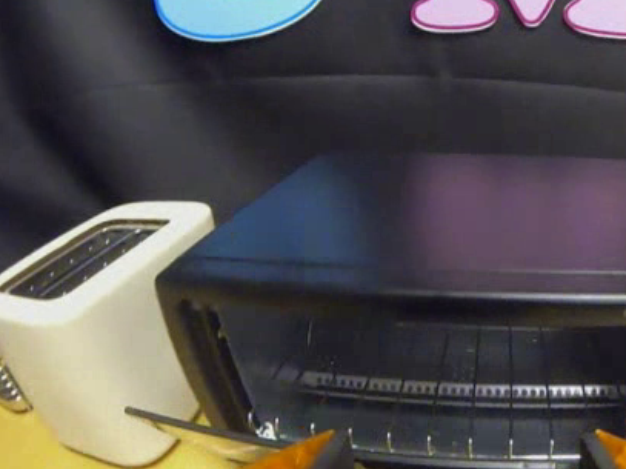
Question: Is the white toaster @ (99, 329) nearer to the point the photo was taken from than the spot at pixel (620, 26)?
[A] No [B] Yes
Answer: B

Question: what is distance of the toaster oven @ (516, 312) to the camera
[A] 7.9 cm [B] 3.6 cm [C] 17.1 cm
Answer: C

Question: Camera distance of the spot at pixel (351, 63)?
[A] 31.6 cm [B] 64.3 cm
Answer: B

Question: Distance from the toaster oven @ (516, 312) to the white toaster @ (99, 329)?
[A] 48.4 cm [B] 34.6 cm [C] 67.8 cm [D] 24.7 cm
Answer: D

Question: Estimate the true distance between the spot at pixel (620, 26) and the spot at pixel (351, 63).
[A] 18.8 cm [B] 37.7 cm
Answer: B

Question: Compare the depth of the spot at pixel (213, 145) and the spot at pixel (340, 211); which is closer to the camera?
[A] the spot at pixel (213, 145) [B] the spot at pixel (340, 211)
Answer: B

